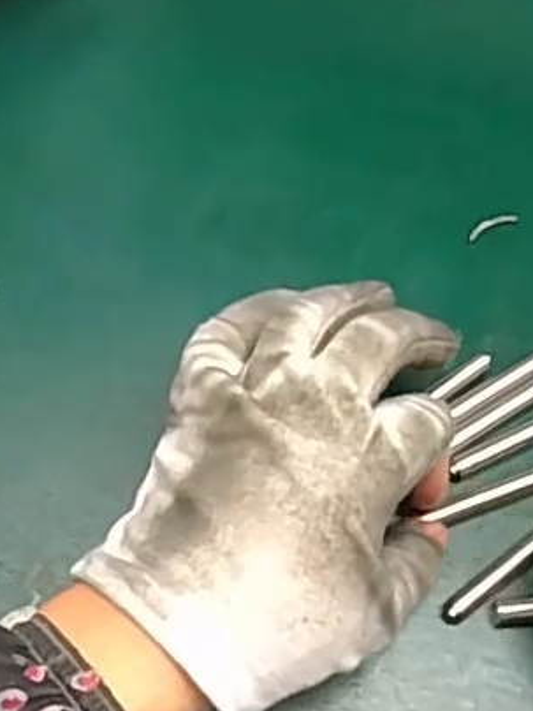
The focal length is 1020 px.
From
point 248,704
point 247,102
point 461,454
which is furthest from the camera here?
point 247,102

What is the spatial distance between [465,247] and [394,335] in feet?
0.32

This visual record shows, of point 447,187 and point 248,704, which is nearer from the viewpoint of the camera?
point 248,704

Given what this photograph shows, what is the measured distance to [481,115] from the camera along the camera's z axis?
1.374 feet

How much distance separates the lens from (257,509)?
265 mm

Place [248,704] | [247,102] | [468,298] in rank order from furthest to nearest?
[247,102], [468,298], [248,704]

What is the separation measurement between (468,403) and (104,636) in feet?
0.50

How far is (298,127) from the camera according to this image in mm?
413

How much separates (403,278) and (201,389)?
0.367 ft

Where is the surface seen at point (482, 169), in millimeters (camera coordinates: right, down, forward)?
(84, -72, 402)

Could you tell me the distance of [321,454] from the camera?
0.27 m

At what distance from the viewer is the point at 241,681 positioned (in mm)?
253

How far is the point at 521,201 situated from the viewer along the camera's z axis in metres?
0.39

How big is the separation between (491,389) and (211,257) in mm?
113

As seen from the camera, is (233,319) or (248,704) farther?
(233,319)

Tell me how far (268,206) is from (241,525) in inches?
6.45

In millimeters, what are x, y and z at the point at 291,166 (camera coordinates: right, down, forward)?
(10, -74, 403)

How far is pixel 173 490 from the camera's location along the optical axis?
286 millimetres

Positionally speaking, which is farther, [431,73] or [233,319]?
[431,73]

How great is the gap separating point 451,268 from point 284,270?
62 mm

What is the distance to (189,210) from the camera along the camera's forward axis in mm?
393

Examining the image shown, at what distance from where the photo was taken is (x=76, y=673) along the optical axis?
0.796 feet

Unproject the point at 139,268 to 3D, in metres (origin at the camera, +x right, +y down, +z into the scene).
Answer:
(-0.047, -0.032, 0.379)
